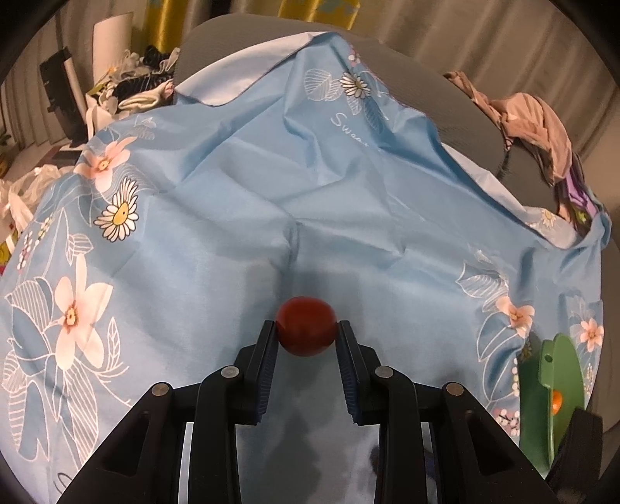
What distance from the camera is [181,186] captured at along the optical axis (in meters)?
0.210

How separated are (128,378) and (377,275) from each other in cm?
22.7

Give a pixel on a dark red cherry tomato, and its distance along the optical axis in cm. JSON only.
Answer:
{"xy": [306, 327], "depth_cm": 10.7}

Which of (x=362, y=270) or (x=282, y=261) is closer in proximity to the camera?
(x=282, y=261)

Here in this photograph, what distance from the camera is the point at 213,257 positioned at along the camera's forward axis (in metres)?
0.161

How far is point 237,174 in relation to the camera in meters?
0.238

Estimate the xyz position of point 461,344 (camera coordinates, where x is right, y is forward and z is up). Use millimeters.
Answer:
(163, 209, -84)

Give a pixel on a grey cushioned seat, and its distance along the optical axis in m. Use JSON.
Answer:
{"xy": [426, 89], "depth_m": 0.325}

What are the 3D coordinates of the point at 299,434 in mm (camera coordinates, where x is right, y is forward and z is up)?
(-7, 136, -116)

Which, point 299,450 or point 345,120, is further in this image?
point 345,120

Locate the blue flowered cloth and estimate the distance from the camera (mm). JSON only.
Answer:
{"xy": [240, 186], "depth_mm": 198}

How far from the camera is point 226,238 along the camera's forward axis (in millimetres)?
175

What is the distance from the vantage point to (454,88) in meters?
0.338

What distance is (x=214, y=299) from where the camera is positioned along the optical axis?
15.6 cm

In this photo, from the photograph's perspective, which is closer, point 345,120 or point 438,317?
point 438,317

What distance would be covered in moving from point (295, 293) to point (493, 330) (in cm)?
23.0

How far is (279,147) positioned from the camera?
0.950 ft

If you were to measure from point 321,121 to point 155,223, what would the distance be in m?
0.306

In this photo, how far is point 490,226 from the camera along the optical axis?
1.192 feet

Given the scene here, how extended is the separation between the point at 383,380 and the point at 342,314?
0.404ft

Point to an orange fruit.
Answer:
(557,401)
